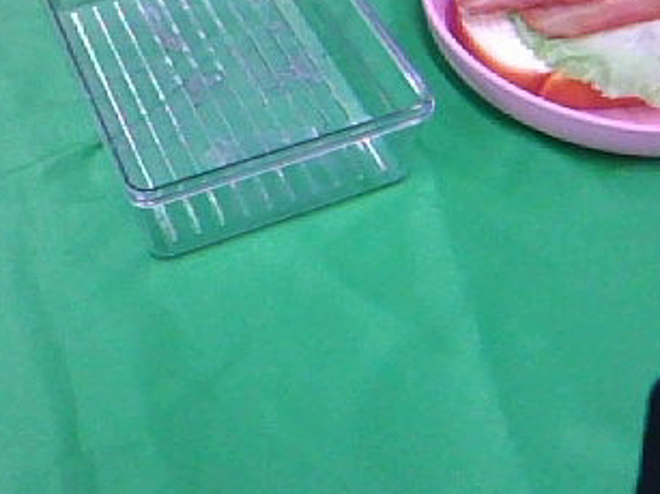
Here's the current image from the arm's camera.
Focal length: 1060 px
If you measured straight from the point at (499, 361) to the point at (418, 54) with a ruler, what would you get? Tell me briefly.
0.176 metres

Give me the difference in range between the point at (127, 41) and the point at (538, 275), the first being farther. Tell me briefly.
Approximately 0.082 metres.

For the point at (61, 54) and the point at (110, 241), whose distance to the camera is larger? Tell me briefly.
the point at (61, 54)

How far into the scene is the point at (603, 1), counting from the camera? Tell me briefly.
0.500 metres from the camera.

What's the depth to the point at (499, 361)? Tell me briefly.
The point at (499, 361) sits about 0.418 metres away.

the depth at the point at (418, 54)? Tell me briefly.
Roughly 0.522 metres from the viewpoint.

